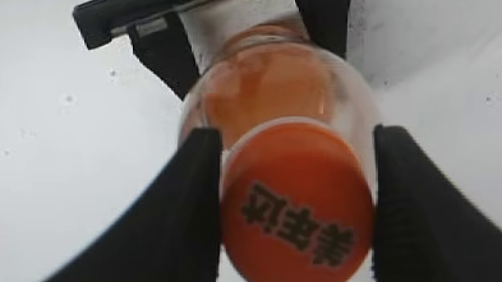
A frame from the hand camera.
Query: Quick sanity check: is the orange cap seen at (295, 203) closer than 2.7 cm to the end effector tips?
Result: yes
